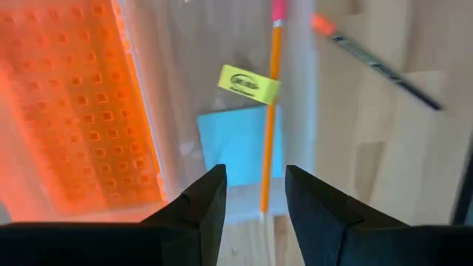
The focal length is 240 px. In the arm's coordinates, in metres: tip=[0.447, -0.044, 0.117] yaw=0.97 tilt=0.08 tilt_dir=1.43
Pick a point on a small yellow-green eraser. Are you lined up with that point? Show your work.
Small yellow-green eraser: pixel (249, 83)
Spot straight below the gripper: (241, 117)
Offset right in the image: about 0.005 m
Offset up in the image: about 0.031 m
Image right, in the arm's axes = (cos(yaw), sin(yaw)) = (cos(0.97), sin(0.97)) = (0.565, 0.825)
Image up, in the arm's axes = (-sin(yaw), cos(yaw)) = (-0.825, 0.565)
Move = offset right * image right + offset up * image up = 0.005 * (0.565, 0.825) + 0.031 * (-0.825, 0.565) = (-0.023, 0.022) m
Target = tip + move = (0.447, -0.044) + (-0.023, 0.022) = (0.424, -0.022) m
Distance to move = sqrt((-0.023)^2 + 0.022^2) = 0.032 m
Lined up (within 0.02 m)? 0.032 >= 0.02, so no
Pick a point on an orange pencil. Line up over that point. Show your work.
Orange pencil: pixel (270, 125)
Spot straight below the gripper: (241, 117)
Offset right in the image: about 0.025 m
Offset up in the image: about -0.007 m
Image right, in the arm's axes = (cos(yaw), sin(yaw)) = (cos(0.97), sin(0.97)) = (0.565, 0.825)
Image up, in the arm's axes = (-sin(yaw), cos(yaw)) = (-0.825, 0.565)
Move = offset right * image right + offset up * image up = 0.025 * (0.565, 0.825) + (-0.007) * (-0.825, 0.565) = (0.020, 0.017) m
Target = tip + move = (0.447, -0.044) + (0.020, 0.017) = (0.467, -0.027) m
Distance to move = sqrt(0.020^2 + 0.017^2) = 0.026 m
Lined up before moving (within 0.02 m)? 0.026 >= 0.02, so no
